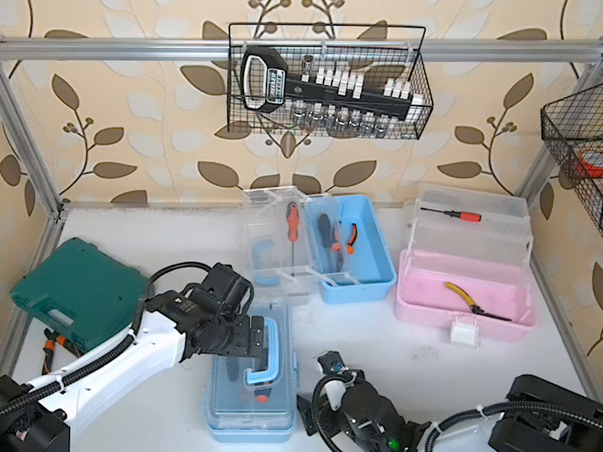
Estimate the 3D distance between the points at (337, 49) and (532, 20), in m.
0.368
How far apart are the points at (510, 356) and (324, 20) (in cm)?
74.6
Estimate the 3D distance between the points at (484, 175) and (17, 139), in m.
1.093
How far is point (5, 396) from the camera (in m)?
0.448
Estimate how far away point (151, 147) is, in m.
1.132
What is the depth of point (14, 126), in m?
1.053
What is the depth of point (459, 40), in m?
0.926
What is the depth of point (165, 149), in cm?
113.2
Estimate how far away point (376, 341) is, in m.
0.988
